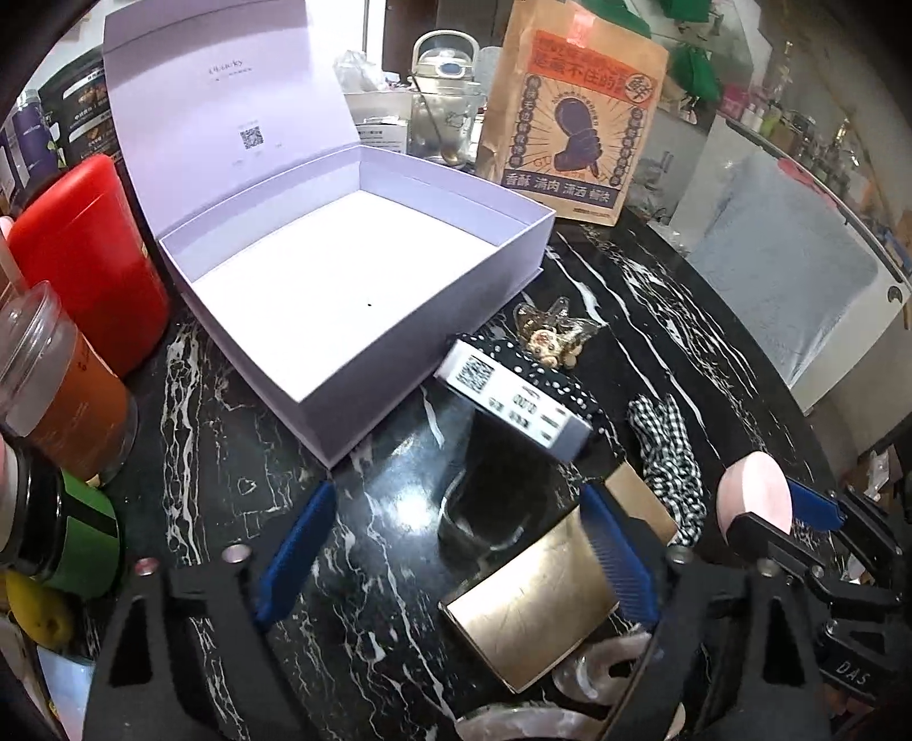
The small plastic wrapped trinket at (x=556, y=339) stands 3.3 centimeters high.
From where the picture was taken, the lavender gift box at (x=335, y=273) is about 24.4 centimeters away.
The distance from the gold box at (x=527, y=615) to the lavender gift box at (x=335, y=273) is 24.7 centimeters.
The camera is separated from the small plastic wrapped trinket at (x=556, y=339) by 18.8 centimeters.
